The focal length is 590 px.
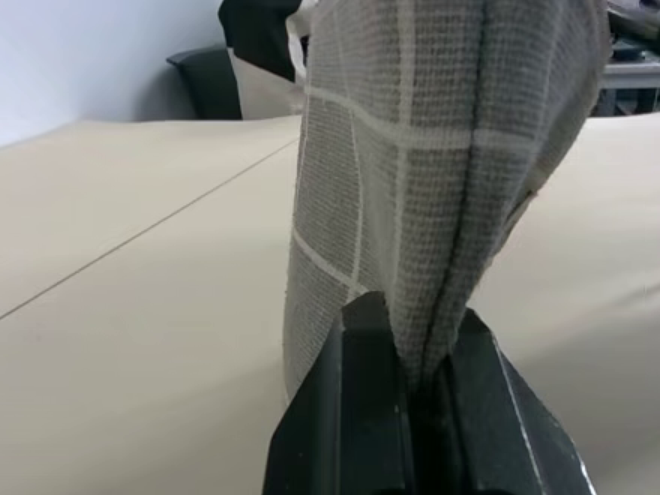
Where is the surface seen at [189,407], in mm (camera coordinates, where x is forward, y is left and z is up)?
(226, 53, -61)

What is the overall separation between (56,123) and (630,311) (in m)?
0.777

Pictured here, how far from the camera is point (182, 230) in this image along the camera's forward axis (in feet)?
1.347

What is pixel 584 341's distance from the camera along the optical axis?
241mm

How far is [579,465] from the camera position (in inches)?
2.34

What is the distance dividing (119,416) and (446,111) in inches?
8.02

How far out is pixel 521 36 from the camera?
6.5cm

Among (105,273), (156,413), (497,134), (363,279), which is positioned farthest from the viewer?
(105,273)

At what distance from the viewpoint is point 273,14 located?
758mm

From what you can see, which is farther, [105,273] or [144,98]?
[144,98]

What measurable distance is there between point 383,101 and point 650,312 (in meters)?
0.235

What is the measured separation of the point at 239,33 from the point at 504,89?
2.576 ft

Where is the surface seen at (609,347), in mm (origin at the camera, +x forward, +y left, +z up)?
(235, -115, -41)

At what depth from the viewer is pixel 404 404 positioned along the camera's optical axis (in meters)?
0.061

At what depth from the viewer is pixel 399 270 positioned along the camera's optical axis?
2.66 inches

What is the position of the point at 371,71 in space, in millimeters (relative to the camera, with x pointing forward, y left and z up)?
(73, -5, 21)

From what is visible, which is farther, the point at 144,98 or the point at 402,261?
the point at 144,98

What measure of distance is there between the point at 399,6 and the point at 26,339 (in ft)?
0.933

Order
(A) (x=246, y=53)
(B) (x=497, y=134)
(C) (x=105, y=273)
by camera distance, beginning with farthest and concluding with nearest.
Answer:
(A) (x=246, y=53)
(C) (x=105, y=273)
(B) (x=497, y=134)

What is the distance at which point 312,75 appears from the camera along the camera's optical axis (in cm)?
13.6

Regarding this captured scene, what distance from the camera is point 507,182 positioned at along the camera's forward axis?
6.5 centimetres

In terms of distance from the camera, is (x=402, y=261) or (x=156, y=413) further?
(x=156, y=413)
